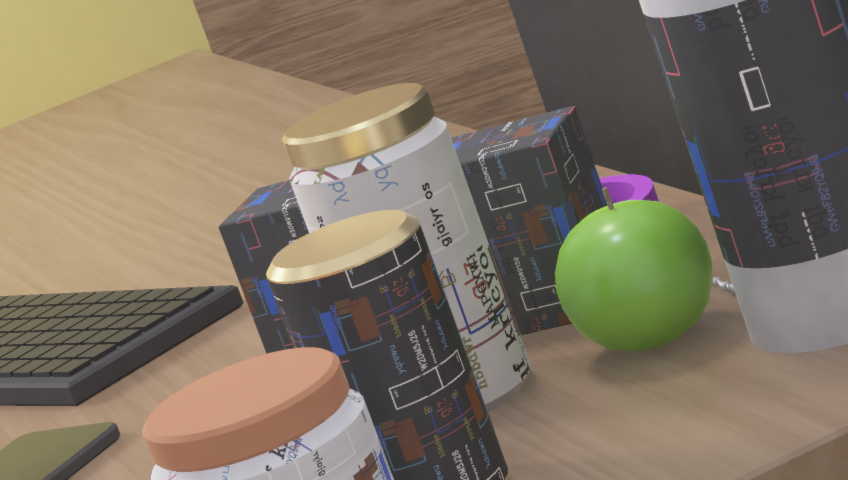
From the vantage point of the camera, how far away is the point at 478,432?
107.7cm

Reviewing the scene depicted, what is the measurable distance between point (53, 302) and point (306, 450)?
26.16 inches

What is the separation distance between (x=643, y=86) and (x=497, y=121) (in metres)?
2.06

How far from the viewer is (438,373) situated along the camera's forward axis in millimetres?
1062

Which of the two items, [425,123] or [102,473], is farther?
[102,473]

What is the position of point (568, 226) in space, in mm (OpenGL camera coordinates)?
(69, 6, -1255)

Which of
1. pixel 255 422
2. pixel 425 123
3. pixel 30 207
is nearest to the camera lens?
pixel 255 422

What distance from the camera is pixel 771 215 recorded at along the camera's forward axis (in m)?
1.11

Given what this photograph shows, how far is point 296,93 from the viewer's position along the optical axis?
2061 mm

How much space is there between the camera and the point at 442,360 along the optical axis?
3.491 feet

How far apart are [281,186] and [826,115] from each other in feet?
1.14

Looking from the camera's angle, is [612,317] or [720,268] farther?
[720,268]

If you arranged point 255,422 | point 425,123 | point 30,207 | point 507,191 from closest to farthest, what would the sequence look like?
point 255,422 < point 425,123 < point 507,191 < point 30,207

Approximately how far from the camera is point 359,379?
3.462ft

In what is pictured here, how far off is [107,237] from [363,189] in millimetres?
675

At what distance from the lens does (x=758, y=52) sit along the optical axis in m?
1.08

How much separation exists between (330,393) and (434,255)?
7.88 inches

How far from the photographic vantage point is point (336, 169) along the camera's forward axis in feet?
3.80

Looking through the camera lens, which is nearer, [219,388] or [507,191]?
[219,388]

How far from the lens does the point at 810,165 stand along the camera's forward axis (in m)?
1.10

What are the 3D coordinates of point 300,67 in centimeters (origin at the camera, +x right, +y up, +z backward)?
(-20.4, 28.5, -436.3)

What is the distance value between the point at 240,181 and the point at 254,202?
50.1cm

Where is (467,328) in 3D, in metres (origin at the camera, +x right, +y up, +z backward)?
(0.019, -0.040, -1.177)
